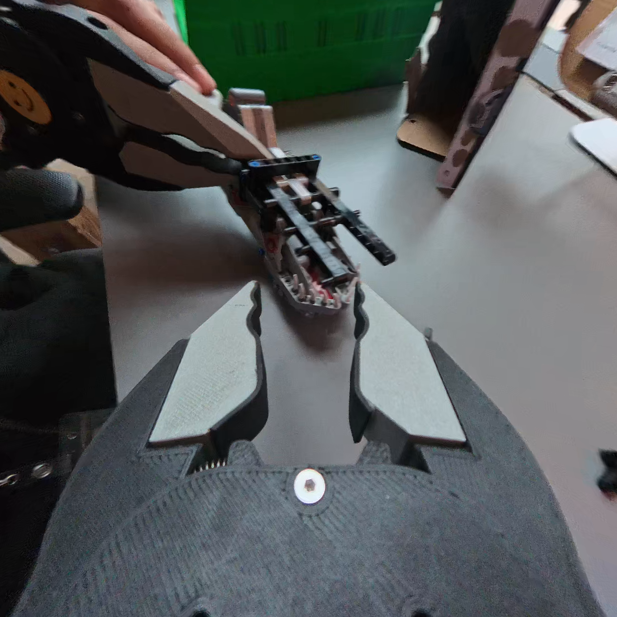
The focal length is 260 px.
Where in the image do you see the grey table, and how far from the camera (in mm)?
(467, 300), 217 mm

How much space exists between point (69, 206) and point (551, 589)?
0.446 meters

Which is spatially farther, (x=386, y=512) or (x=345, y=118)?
(x=345, y=118)

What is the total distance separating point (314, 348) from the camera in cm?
19.6

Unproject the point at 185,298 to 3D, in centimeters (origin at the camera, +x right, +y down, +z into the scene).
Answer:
(-10.1, -0.9, 21.2)

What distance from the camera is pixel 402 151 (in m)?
0.301

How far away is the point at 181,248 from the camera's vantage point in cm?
23.4

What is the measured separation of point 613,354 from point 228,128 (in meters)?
0.321

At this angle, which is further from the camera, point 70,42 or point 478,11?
point 478,11

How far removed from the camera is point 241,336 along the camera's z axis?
0.307ft

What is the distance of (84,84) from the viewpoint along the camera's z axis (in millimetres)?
145

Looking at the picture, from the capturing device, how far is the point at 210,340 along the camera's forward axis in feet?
0.300

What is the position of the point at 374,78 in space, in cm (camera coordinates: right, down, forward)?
(8.8, -30.9, 34.7)

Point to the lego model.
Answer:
[300,233]

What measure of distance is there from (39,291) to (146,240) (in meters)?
0.116

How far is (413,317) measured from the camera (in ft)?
0.685

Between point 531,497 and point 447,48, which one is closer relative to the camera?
point 531,497

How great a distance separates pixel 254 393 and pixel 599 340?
27.7 cm

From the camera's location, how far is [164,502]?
4.7cm

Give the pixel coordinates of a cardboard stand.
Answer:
(467,100)

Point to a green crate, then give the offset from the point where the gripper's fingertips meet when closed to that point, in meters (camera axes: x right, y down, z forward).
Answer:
(300, 43), offset (-0.008, -0.280, 0.134)

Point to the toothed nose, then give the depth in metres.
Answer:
(314, 297), 0.166 metres
